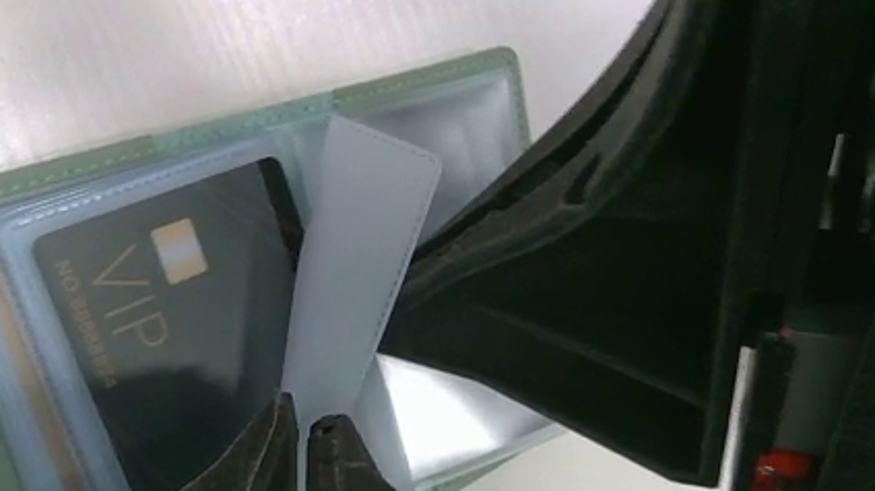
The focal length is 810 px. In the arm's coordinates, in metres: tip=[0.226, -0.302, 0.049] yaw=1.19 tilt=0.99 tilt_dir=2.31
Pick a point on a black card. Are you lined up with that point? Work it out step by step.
Black card: pixel (176, 324)
Spot straight below the gripper: (225, 415)
Gap right in the image ≈ -0.018 m
Gap up in the image ≈ 0.020 m
Image right, in the arm's axes = (cos(yaw), sin(yaw)) = (cos(1.19), sin(1.19)) = (0.372, 0.928)
Image up, in the arm's axes = (-sin(yaw), cos(yaw)) = (-0.928, 0.372)
Move = gap right × image right + gap up × image up = -0.018 × (0.372, 0.928) + 0.020 × (-0.928, 0.372) = (-0.025, -0.009) m
Goal = tip + move = (0.226, -0.302) + (-0.025, -0.009) = (0.201, -0.311) m
Length of the move = √((-0.025)² + (-0.009)²) = 0.027 m
Lined up (within 0.02 m)? 0.027 ≥ 0.02, so no
